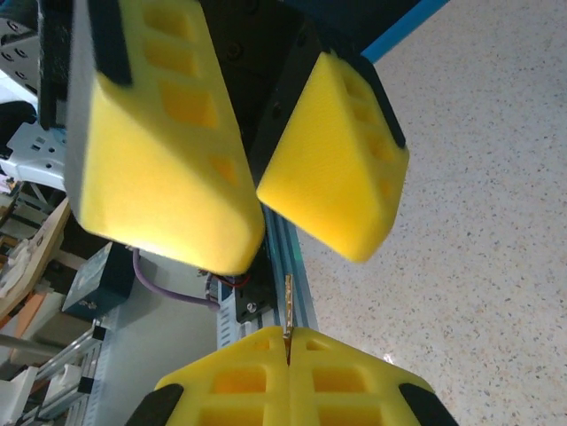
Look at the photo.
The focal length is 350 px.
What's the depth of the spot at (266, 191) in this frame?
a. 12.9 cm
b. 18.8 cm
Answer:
a
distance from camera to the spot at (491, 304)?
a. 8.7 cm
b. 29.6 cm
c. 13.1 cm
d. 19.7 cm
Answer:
b
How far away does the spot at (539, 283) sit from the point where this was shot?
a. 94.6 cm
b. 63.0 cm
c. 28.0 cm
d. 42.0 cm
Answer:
c
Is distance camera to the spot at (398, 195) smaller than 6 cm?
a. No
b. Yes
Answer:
a
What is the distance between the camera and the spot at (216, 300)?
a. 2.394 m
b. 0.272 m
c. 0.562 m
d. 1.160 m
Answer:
c
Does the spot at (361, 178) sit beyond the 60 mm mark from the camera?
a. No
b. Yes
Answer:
b
